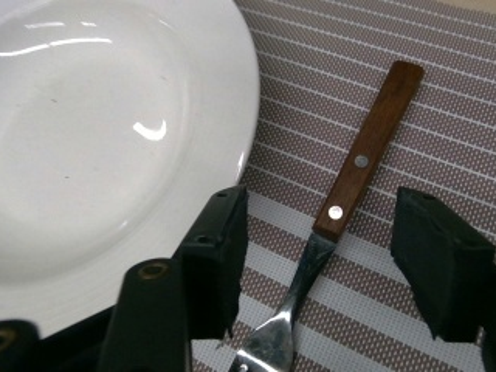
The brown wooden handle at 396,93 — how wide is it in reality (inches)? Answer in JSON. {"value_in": 0.6}
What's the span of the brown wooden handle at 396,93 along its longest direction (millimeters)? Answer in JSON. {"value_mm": 98}
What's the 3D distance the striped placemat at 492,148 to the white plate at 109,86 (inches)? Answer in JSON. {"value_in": 8.1}
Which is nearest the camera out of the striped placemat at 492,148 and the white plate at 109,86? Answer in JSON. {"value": "striped placemat"}
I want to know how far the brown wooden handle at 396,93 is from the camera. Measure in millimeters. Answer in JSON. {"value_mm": 166}
